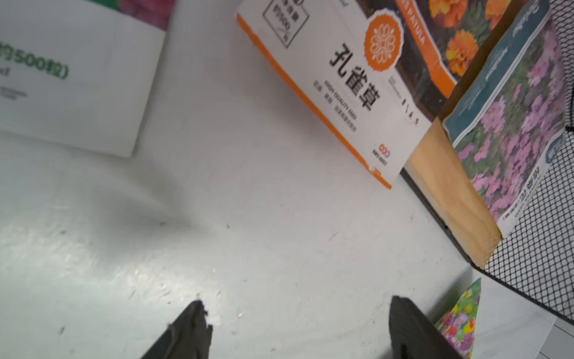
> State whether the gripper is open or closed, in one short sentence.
The gripper is open, with its dark fingertips apart.
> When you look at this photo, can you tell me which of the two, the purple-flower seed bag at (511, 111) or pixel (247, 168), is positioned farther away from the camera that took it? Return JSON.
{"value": "purple-flower seed bag at (511, 111)"}
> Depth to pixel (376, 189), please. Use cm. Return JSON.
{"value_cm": 17}
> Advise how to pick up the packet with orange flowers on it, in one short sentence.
Pinch it gently by a free edge so that the thin packet doesn't crumple or tear.
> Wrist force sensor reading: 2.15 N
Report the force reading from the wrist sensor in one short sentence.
The wrist force sensor reads 2.15 N.
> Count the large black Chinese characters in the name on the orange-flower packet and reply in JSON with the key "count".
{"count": 3}
